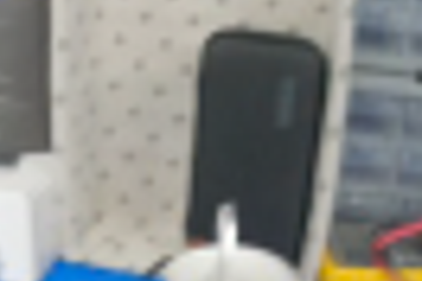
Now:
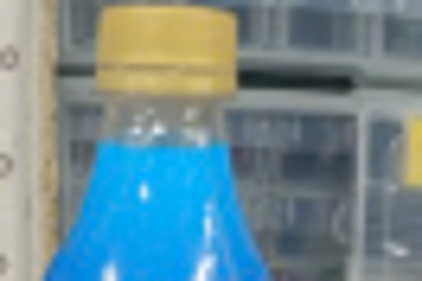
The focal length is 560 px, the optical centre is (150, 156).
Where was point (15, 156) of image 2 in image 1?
[339, 128]
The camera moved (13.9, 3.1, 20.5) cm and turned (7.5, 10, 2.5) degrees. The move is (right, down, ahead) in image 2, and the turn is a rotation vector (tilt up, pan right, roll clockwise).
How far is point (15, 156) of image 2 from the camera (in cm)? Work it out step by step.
Same point in image 1: (339, 128)
Lens distortion: too large to triangulate
Depth ≈ 25.6 cm
